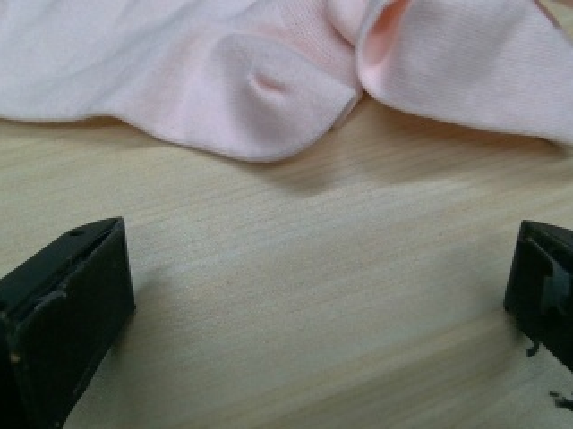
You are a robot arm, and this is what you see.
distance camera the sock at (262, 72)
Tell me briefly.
Depth: 4.1 inches.
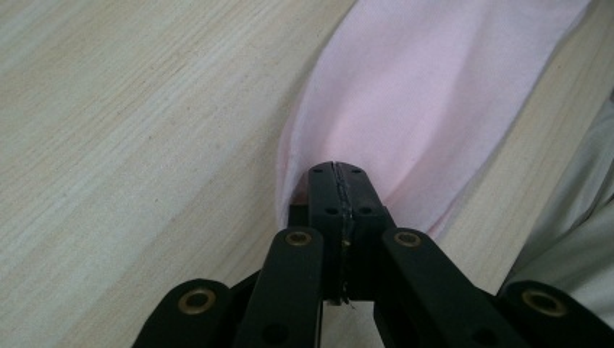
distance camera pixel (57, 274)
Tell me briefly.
Depth: 4.0 inches.
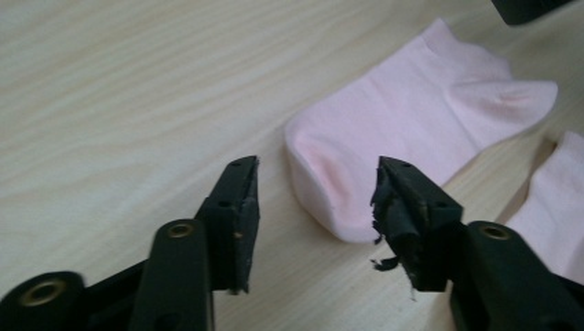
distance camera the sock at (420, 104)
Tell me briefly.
Depth: 7.3 inches.
